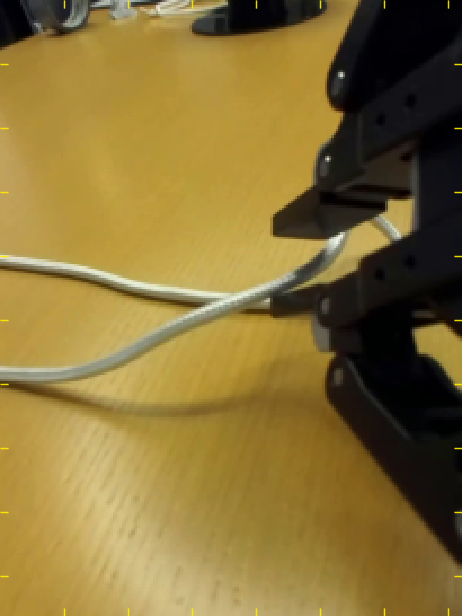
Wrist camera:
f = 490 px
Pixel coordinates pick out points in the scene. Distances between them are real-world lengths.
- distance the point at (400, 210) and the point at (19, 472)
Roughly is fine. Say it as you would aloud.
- Nine inches
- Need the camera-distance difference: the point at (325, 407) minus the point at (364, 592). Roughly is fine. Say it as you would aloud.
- Two inches
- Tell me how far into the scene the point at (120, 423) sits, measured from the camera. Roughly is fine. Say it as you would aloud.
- Seven inches
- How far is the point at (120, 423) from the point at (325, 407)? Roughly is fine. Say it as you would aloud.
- Three inches
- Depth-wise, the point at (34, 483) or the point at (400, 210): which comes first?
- The point at (34, 483)
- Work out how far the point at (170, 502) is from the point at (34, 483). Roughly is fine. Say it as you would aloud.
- Two inches
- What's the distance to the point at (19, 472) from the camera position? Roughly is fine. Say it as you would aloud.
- Seven inches
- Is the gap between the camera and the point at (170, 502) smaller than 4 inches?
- No
